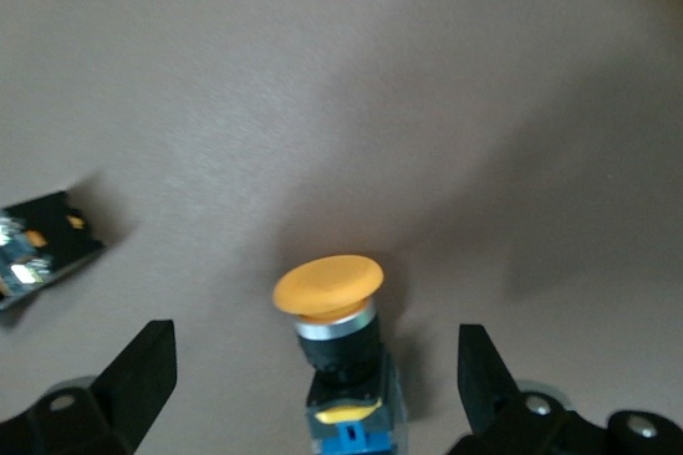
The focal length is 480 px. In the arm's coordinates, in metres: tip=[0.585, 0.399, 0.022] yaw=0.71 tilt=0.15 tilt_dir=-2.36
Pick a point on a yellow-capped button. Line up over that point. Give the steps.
Yellow-capped button: pixel (329, 290)
Going straight down, the gripper lands at: (322, 336)
Offset right in the picture ≈ 0.002 m
Offset up in the picture ≈ 0.016 m
Picture right, in the arm's axes = (cos(yaw), sin(yaw)) = (cos(0.71), sin(0.71)) = (0.758, 0.652)
Picture up, in the arm's axes = (-sin(yaw), cos(yaw)) = (-0.652, 0.758)
Move = offset right × picture right + offset up × picture up = 0.002 × (0.758, 0.652) + 0.016 × (-0.652, 0.758) = (-0.009, 0.013) m
Target = tip + move = (0.585, 0.399) + (-0.009, 0.013) = (0.576, 0.412) m
Length of the move = √((-0.009)² + 0.013²) = 0.016 m
Already lined up (within 0.02 m)? 0.016 < 0.02, so yes
